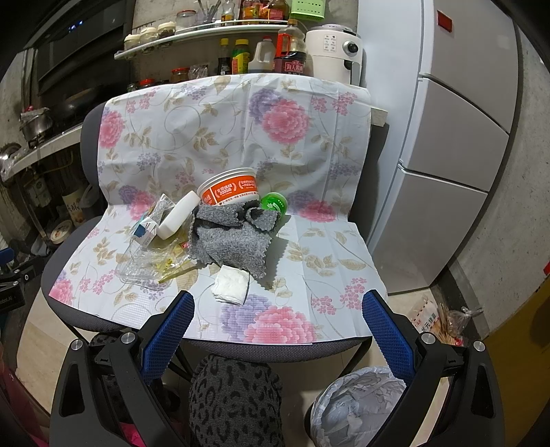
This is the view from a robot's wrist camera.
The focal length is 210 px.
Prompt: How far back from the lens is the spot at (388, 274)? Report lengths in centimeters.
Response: I'd say 77.2cm.

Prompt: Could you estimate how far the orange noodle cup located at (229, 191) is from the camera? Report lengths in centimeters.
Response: Somewhere near 41.2cm.

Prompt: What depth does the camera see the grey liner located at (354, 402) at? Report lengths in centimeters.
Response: Roughly 45.6cm from the viewpoint.

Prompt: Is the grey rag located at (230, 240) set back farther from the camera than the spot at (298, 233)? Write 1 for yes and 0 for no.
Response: 0

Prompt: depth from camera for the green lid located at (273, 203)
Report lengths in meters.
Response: It's roughly 0.483m from the lens.

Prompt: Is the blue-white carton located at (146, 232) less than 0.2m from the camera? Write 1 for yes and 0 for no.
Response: 0

